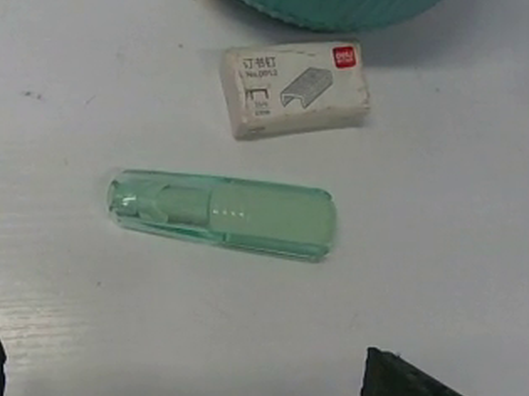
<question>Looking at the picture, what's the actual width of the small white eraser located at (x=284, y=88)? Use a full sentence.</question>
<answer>A gripper closing on the small white eraser located at (x=284, y=88) needs an opening of about 3.2 centimeters.</answer>
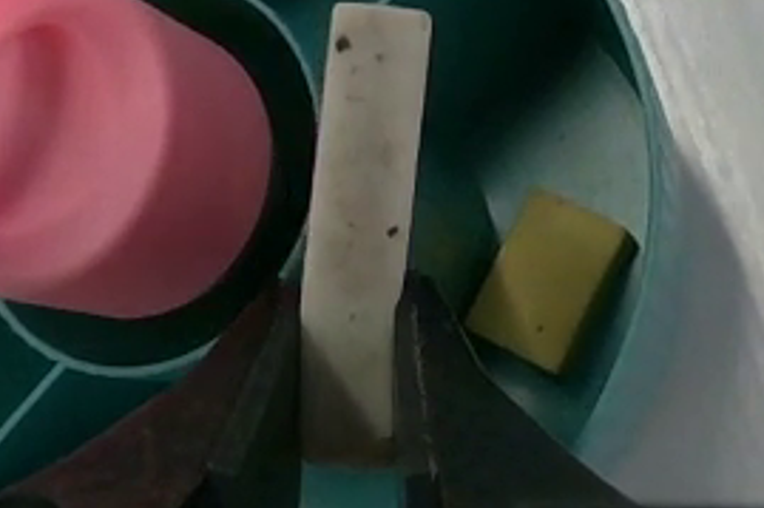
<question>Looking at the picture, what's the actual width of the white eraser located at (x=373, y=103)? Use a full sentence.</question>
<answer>A gripper closing on the white eraser located at (x=373, y=103) needs an opening of about 1.2 centimeters.</answer>
